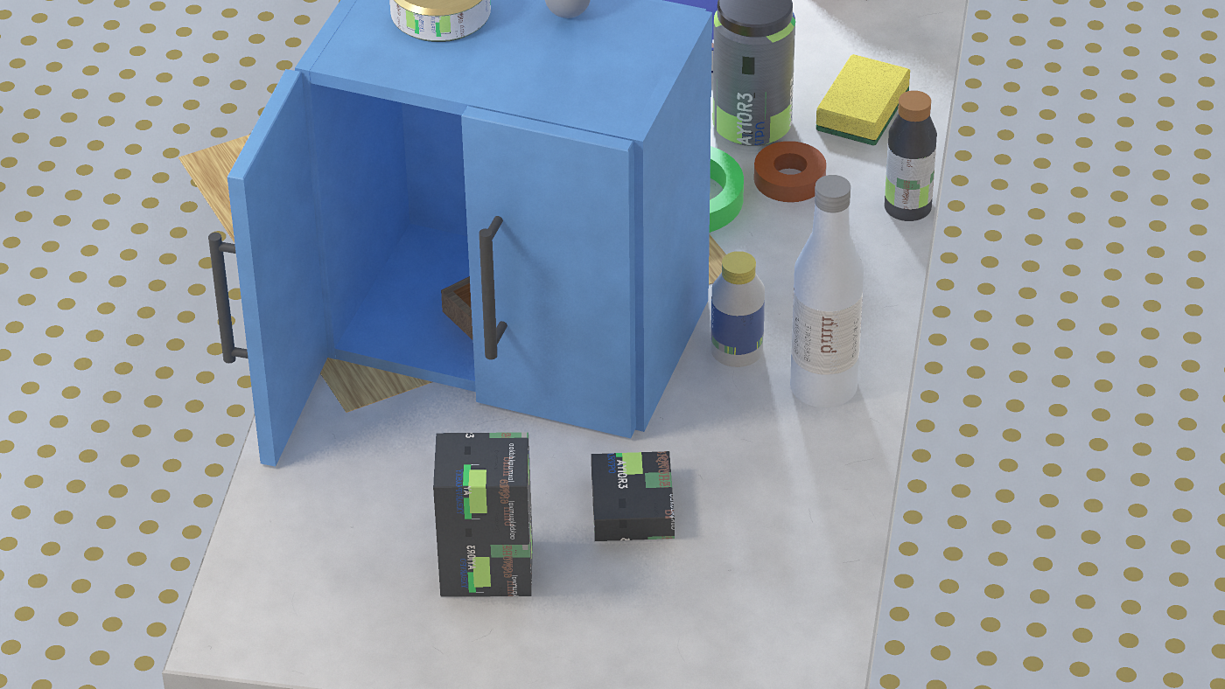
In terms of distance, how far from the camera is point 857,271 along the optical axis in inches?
111.07

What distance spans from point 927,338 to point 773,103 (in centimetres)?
109.2

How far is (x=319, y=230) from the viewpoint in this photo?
9.375 ft

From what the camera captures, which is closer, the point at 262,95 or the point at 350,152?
the point at 350,152

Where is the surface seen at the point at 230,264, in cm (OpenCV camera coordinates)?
(-50.0, -10.5, 429.9)

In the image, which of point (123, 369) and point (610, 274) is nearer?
point (610, 274)

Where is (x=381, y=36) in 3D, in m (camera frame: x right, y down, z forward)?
(-0.195, -0.260, 2.771)

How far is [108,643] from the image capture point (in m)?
3.811

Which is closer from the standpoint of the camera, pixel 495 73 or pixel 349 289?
pixel 495 73

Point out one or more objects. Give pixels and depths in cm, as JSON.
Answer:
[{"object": "jar", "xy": [753, 70], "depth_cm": 310.8}, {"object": "bottle", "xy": [827, 302], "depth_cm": 282.4}]

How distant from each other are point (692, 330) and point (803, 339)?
14.9 cm

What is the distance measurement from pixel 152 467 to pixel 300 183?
130.3 cm

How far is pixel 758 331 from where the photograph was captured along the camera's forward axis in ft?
9.615

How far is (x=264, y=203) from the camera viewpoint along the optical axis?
8.859 ft

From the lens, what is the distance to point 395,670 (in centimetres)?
268.6

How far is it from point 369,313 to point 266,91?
5.363 ft

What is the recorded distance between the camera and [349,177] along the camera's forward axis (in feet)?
9.480

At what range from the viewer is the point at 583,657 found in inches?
106.07
